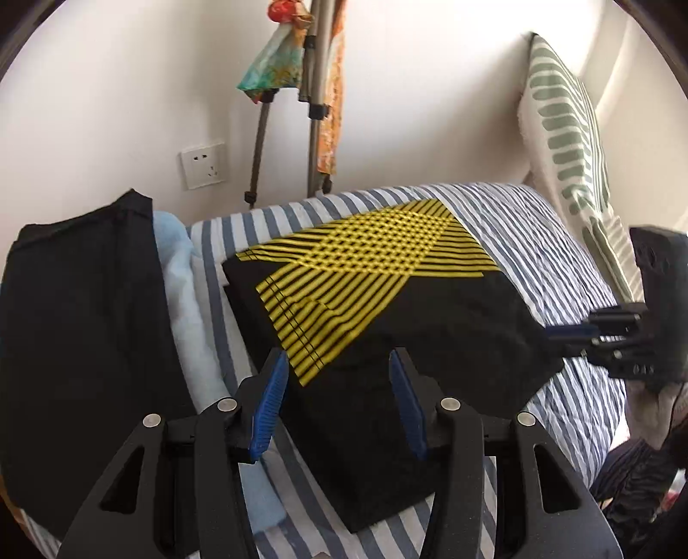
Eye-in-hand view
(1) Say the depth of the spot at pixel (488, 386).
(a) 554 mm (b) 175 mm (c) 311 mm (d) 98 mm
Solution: b
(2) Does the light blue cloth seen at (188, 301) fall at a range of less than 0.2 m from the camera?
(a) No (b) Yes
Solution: b
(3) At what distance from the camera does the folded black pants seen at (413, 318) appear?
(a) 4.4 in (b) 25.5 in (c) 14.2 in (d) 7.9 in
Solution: d
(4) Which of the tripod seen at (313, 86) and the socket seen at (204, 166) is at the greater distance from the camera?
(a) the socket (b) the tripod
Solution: a
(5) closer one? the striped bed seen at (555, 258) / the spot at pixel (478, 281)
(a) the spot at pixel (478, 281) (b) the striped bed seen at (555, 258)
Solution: a
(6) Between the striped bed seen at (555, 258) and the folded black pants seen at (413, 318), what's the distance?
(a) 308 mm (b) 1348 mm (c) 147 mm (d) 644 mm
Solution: a
